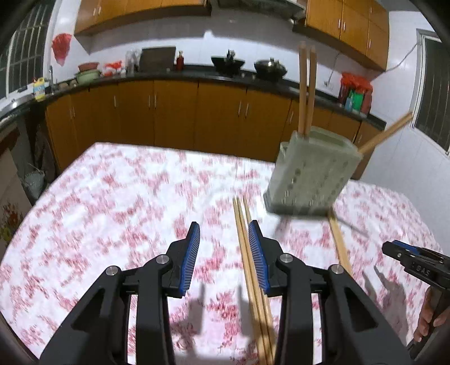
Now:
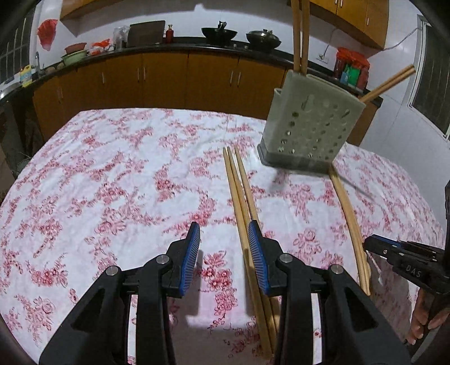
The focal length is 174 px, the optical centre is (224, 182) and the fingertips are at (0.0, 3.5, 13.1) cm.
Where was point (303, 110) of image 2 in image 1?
[305, 168]
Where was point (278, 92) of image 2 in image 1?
[283, 150]
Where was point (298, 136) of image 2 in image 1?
[300, 188]
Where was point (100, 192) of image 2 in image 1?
[125, 235]
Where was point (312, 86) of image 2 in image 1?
[313, 148]
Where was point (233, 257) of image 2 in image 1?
[240, 295]
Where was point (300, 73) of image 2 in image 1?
[304, 137]
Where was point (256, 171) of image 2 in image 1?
[261, 219]
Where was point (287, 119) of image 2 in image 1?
[290, 176]
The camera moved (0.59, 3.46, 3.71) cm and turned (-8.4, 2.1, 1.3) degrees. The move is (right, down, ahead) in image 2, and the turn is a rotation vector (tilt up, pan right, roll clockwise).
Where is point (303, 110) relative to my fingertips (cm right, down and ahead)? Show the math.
In image 1: (305, 168)
Lens distortion: too large to triangulate
Estimated depth ≈ 18.9 cm
Right of the camera ≈ 9.9 cm
Down from the camera ≈ -9.0 cm
Offset = (right, down, depth) − fingertips = (9.9, -9.0, 18.9) − (0.0, 3.5, 13.1) = (9.9, -12.5, 5.8) cm
Would the fingertips close on that exact spot? no
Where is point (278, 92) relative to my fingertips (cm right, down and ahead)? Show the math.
In image 1: (283, 150)
Lens distortion: too large to triangulate
Estimated depth ≈ 20.3 cm
Right of the camera ≈ 7.2 cm
Down from the camera ≈ -12.1 cm
Offset = (right, down, depth) − fingertips = (7.2, -12.1, 20.3) − (0.0, 3.5, 13.1) = (7.2, -15.6, 7.2) cm
Would the fingertips close on that exact spot? no
